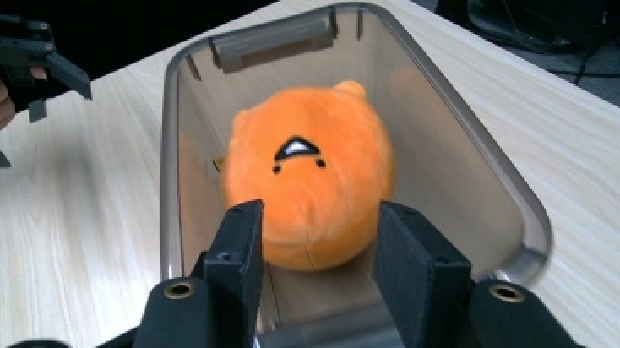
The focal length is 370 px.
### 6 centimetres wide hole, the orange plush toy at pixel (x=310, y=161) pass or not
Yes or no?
no

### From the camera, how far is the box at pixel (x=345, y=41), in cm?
28.8 centimetres

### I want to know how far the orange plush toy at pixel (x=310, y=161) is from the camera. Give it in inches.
8.5 inches

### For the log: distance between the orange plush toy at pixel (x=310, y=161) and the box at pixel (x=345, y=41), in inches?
5.1 inches

